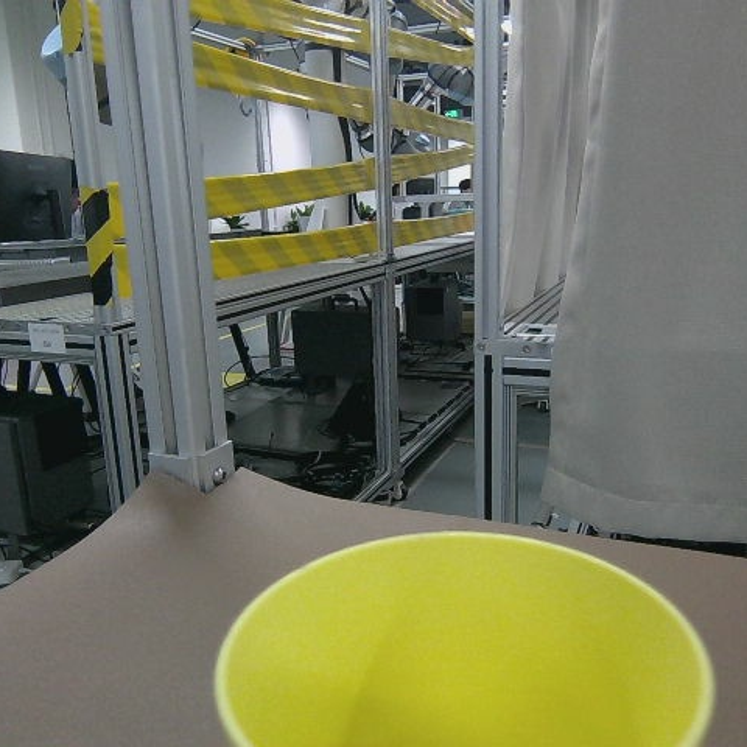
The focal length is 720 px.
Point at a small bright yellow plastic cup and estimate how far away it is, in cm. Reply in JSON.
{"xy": [445, 638], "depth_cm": 16.1}
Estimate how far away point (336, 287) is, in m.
1.843
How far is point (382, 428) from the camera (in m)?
2.332
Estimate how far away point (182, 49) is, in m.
0.340
